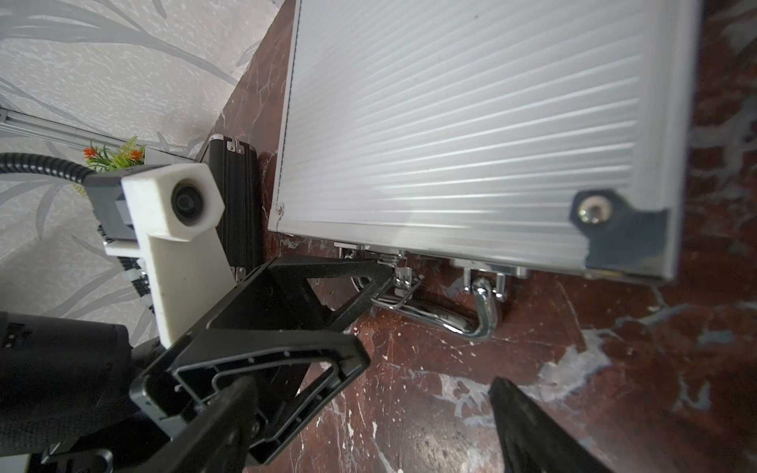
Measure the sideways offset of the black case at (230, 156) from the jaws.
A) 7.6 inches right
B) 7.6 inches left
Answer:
B
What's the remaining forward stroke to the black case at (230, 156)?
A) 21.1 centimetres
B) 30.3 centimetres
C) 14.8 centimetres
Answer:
B
